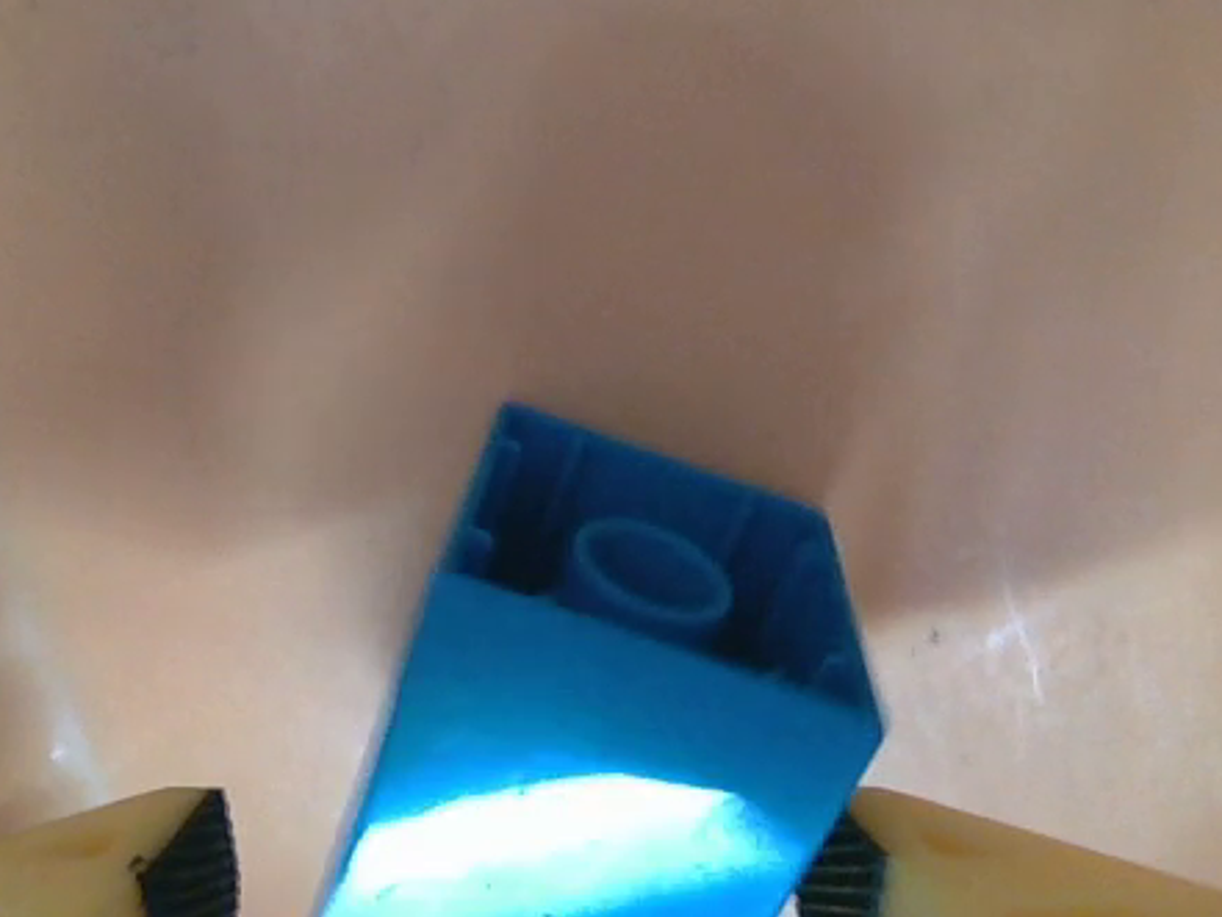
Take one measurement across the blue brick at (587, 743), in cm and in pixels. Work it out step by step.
Real size ≈ 3.1 cm
Edge pixels: (403, 679), (829, 828)
Size in the image = sqrt((829 - 403)^2 + (828 - 679)^2) = 451 px
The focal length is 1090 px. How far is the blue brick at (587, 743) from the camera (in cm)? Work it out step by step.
Depth = focal length * real size / size in the image = 1090 * 3.1 / 451 = 7.5 cm
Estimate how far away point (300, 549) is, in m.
0.11
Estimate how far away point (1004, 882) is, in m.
0.07
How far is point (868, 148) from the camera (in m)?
0.09
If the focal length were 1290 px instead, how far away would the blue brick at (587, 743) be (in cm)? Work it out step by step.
Depth = focal length * real size / size in the image = 1290 * 3.1 / 451 = 8.9 cm
